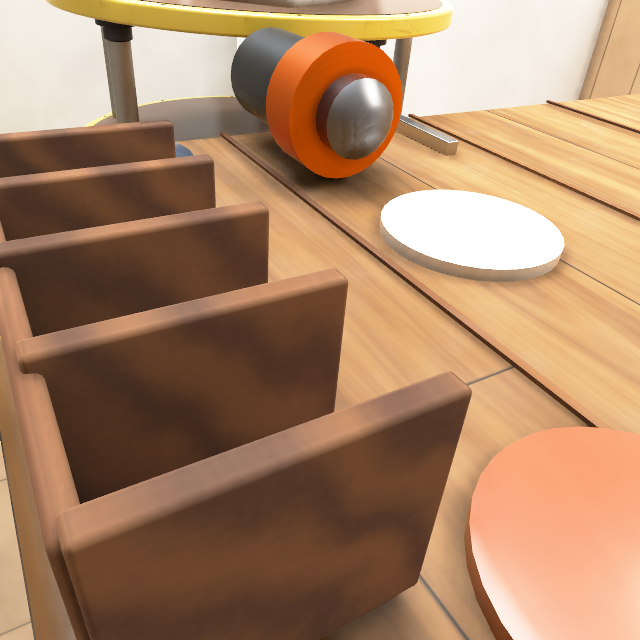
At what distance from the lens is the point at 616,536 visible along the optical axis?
22.3cm

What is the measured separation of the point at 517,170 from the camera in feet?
1.979

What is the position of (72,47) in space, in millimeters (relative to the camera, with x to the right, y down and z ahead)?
(-922, -1015, 2135)

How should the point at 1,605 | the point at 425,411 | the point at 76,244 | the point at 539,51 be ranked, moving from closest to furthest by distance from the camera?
the point at 425,411
the point at 76,244
the point at 1,605
the point at 539,51

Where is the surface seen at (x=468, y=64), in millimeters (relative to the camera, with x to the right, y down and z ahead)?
(484, -833, 1869)

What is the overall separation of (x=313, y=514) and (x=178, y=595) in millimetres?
35

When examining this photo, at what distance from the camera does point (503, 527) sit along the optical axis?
22.3 cm

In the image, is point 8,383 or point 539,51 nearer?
point 8,383

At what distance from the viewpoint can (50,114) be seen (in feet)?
7.267

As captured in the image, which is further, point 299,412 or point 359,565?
point 299,412

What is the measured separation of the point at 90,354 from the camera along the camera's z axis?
15.4cm

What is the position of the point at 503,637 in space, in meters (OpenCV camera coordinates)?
(0.062, 0.108, 0.195)

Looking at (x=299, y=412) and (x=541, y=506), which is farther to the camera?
(x=541, y=506)

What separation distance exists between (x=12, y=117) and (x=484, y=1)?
1.723 meters

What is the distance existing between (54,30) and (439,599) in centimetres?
241.5

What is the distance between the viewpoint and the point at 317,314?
0.189m

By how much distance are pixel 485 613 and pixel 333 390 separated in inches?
3.77

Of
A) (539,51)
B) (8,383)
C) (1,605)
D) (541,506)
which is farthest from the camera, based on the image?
(539,51)

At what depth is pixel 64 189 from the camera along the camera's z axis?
9.62 inches

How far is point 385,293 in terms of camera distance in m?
0.383

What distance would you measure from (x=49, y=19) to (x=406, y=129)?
1.947 m

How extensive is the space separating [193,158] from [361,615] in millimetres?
207

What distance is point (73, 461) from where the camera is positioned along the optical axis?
170mm
